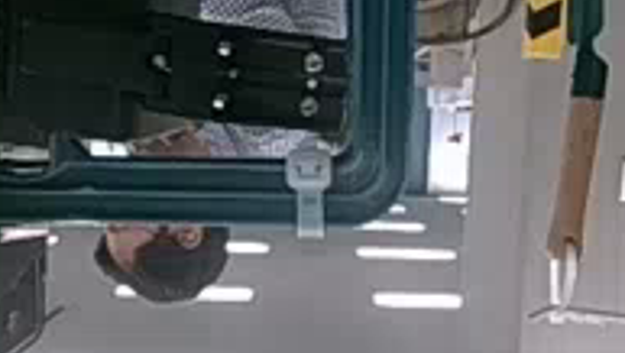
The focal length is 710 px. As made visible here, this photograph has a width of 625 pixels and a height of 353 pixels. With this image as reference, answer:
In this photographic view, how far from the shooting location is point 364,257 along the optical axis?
397.1 cm

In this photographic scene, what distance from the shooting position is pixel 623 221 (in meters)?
1.885

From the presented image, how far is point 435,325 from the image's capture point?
11.883 feet

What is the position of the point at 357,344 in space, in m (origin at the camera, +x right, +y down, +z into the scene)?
(0.235, 0.868, 3.577)

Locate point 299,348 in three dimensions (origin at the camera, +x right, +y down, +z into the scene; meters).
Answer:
(-0.064, 0.887, 3.594)

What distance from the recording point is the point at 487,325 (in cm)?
248.9

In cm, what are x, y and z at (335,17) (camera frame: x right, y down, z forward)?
(3.6, -24.7, 110.6)

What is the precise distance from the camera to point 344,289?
12.539ft

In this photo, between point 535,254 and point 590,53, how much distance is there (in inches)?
68.70

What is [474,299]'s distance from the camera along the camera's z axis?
267.3 cm

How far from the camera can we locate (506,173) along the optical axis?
234.2cm

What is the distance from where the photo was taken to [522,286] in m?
2.111

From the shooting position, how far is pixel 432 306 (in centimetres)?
371.0
